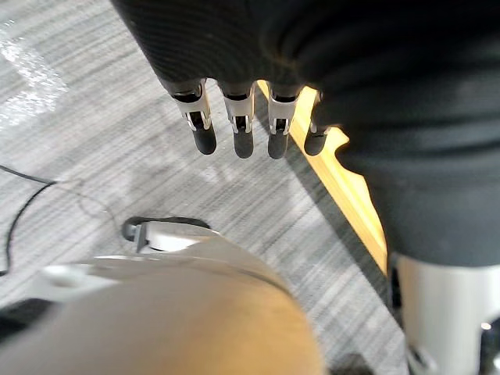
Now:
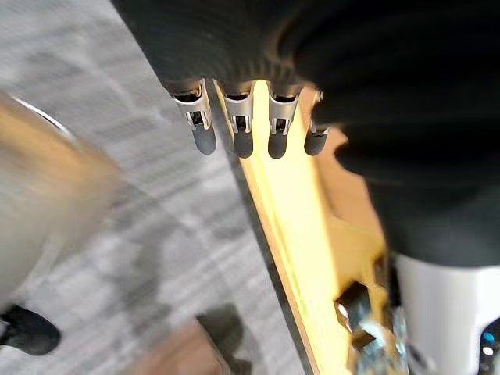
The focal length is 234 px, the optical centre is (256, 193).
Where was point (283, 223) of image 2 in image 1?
hidden
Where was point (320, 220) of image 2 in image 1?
hidden
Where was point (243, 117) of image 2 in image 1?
on the gripper
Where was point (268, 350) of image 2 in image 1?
out of view
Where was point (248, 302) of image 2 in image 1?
[374, 347]
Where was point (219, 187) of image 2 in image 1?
[310, 226]
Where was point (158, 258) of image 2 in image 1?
hidden
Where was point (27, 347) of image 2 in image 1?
out of view
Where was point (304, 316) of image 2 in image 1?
hidden
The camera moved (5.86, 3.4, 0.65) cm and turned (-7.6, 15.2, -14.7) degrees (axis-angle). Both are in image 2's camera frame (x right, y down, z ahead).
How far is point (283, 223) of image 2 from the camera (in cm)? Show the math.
In image 1: hidden, so can't triangulate
Depth ~ 51.8 cm
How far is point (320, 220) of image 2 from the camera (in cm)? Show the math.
In image 1: hidden, so can't triangulate
Depth ~ 57.9 cm
